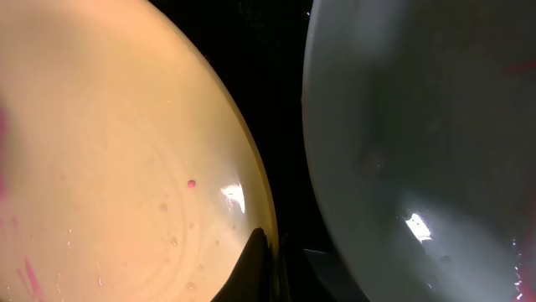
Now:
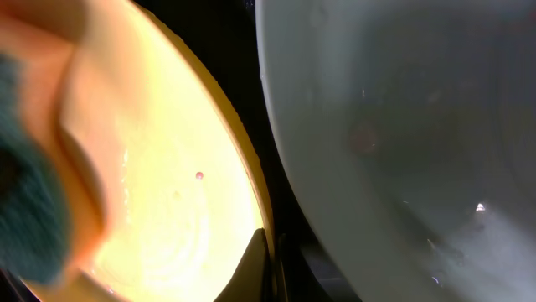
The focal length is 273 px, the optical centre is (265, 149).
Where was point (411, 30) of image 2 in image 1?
[410, 60]
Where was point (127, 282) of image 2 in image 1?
out of view
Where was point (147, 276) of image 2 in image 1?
out of view
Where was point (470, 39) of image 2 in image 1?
[455, 66]
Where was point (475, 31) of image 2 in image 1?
[458, 61]
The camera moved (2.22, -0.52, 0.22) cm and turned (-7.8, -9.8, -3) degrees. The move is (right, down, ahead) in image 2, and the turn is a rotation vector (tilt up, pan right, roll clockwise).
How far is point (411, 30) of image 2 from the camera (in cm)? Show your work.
Match in image 1: (410, 60)
Lens distortion: small
Corrected for the turn = (410, 60) rotated by (7.8, 9.8, 3) degrees = (495, 13)
Shift in x = 495 - 411 = 84 px
Pixels from centre = 495 - 265 = 230 px
Depth = (focal length · move right - pixels from centre · move ahead) / shift = (273 · 2.22 - 230 · 0.22) / 84 = (606.06 - 50.6) / 84 = 555.46 / 84 = 6.6 cm
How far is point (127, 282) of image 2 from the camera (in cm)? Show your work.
Match in image 1: out of view, so can't triangulate
Estimated depth ≈ 13.4 cm
